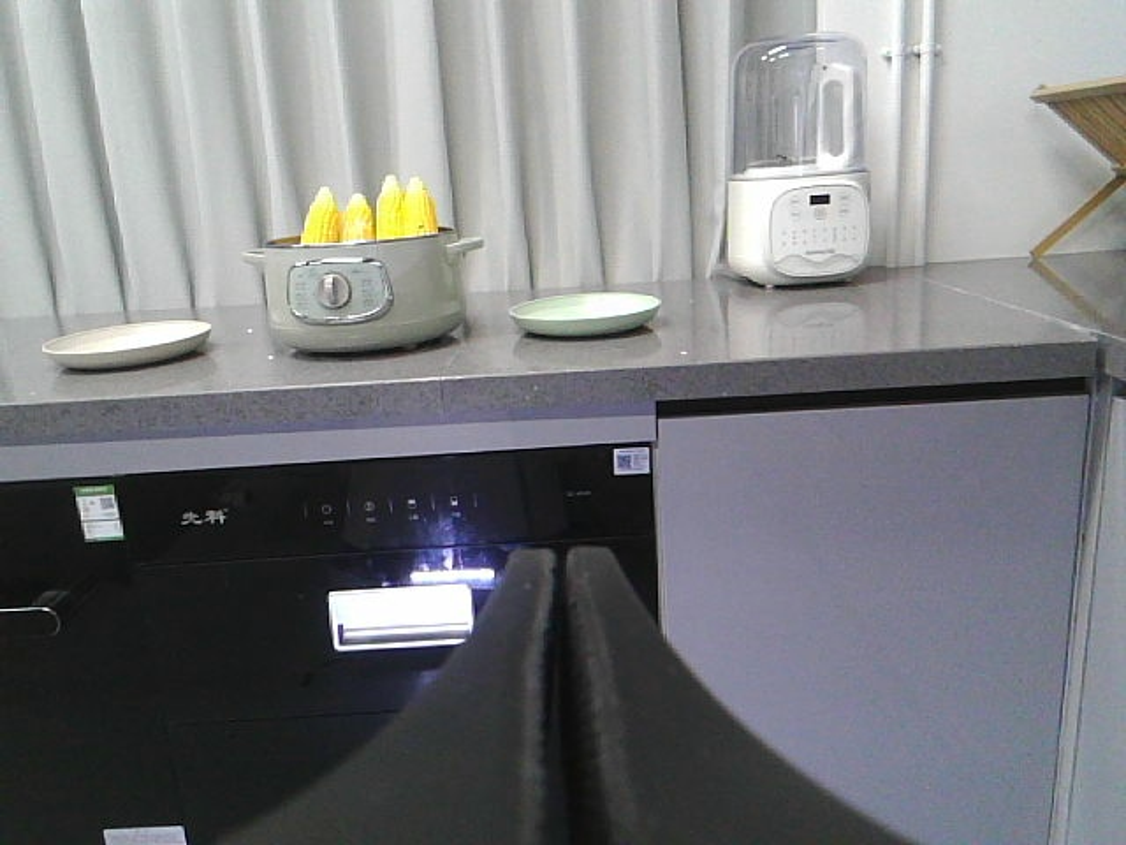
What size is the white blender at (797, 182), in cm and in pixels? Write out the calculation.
True size ~ 36.9 cm
Opposite edges: (797, 37), (797, 284)
Size in the image = 284 - 37 = 247 px
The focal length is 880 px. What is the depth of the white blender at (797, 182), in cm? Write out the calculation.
Distance = focal length * true size / size in the image = 880 * 36.9 / 247 = 131.5 cm
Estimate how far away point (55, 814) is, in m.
1.074
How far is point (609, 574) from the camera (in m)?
0.109
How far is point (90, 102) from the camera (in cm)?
151.4
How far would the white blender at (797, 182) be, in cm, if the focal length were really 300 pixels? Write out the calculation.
Distance = focal length * true size / size in the image = 300 * 36.9 / 247 = 44.8 cm
